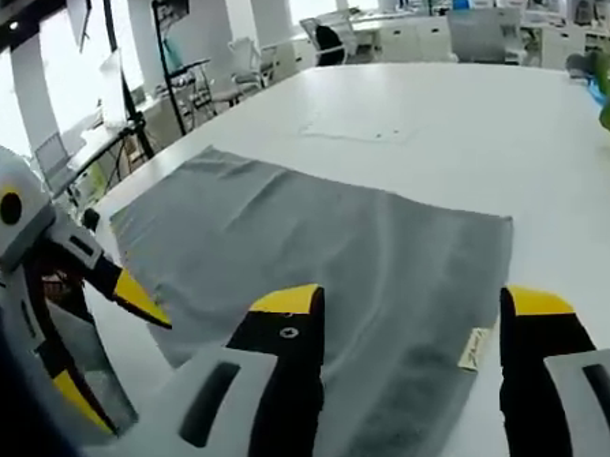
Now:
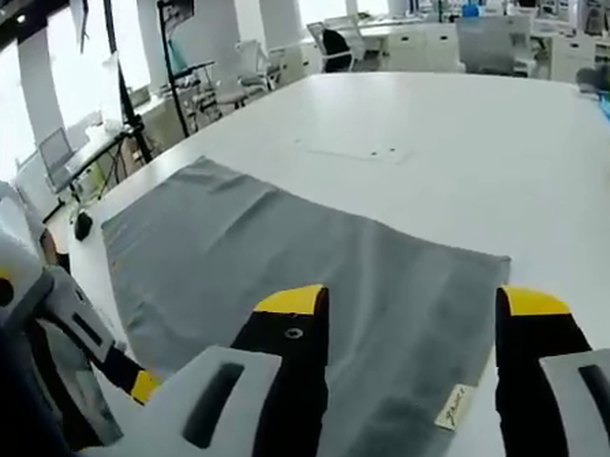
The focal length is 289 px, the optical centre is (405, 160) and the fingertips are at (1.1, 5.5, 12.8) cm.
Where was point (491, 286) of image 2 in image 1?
[497, 244]
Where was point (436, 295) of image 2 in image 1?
[448, 253]
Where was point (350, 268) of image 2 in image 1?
[366, 234]
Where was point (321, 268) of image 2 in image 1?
[338, 236]
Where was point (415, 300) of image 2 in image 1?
[430, 258]
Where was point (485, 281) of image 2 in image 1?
[492, 239]
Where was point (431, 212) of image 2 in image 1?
[438, 182]
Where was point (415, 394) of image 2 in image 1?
[437, 340]
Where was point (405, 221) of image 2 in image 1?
[413, 191]
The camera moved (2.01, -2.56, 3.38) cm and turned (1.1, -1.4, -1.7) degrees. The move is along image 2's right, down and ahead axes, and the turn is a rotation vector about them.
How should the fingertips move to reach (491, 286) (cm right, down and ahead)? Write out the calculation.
Match in image 1: (497, 244)
Lens distortion: too large to triangulate
Depth by eye ≈ 25.6 cm
Right of the camera ≈ 8.5 cm
Down from the camera ≈ 12.4 cm
From the fingertips = (right, down, depth) - fingertips = (8.5, 12.4, 25.6) - (1.1, 5.5, 12.8) = (7.4, 6.9, 12.8) cm
Between the fingers? no
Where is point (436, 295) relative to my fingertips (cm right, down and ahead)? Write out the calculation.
Match in image 1: (448, 253)
Lens distortion: too large to triangulate
Depth by eye ≈ 25.5 cm
Right of the camera ≈ 3.0 cm
Down from the camera ≈ 13.0 cm
From the fingertips = (right, down, depth) - fingertips = (3.0, 13.0, 25.5) - (1.1, 5.5, 12.8) = (1.9, 7.5, 12.7) cm
Between the fingers? no
